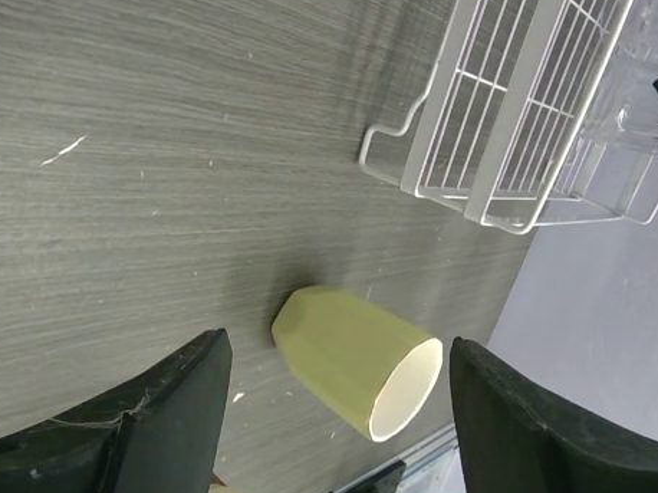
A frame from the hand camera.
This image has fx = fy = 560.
(1) Estimate how far the point at <270, 335> lies from the point at <252, 236> in the physical scene. Use cm.
Solution: Close to 9.6 cm.
(2) Which is farther from the spot the photo was taken from, the point at <312, 216> or the point at <141, 347>?
Solution: Looks like the point at <312, 216>.
(3) For this image, determine the depth of the point at <270, 335>. Use cm.
Solution: Looks like 43.2 cm.
(4) Relative to the camera, is the point at <400, 487> farther off than the point at <382, 299>? Reply YES or NO.
Solution: YES.
(5) Along the viewing direction, how far away is the point at <381, 328>? Use cm.
Solution: About 37.8 cm.
(6) Camera distance of the point at <252, 236>? Use cm.
Solution: Maybe 37.3 cm.
